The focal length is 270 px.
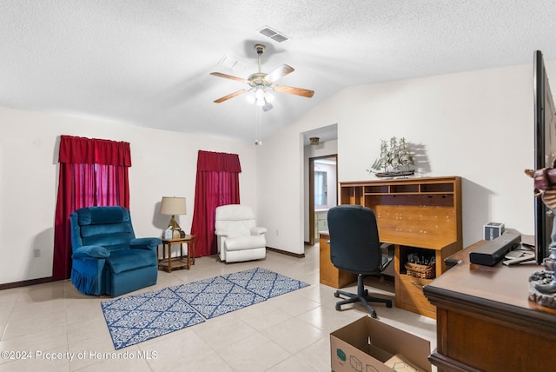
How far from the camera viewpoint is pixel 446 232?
315cm

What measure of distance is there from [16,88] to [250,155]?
3913mm

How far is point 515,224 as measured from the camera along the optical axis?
2816mm

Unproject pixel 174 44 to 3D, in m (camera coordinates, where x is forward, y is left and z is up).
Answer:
(2.68, 1.02, 1.39)

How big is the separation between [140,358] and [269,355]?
0.99 m

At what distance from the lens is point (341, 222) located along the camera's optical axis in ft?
9.07

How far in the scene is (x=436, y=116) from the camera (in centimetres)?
333

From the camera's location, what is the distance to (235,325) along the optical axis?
8.53 ft

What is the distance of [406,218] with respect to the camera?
11.7 ft

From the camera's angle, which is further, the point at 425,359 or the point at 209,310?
the point at 209,310

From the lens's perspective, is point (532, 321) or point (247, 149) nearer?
point (532, 321)

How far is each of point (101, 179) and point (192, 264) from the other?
201 cm

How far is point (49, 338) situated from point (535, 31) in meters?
4.85

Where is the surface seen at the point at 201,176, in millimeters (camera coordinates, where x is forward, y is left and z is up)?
(5395, 1520, 198)

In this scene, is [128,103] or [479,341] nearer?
[479,341]

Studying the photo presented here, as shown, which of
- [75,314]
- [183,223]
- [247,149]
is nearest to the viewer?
[75,314]

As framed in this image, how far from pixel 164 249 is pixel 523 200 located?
4.94m

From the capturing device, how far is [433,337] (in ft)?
7.70

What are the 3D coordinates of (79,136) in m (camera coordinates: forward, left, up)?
(4.13, 3.01, 0.74)

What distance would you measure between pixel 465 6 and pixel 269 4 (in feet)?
4.83

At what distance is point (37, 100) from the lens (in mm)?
3529

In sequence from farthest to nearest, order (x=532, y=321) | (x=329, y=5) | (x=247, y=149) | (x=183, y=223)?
(x=247, y=149) → (x=183, y=223) → (x=329, y=5) → (x=532, y=321)

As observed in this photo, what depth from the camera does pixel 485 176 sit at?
3.00 meters
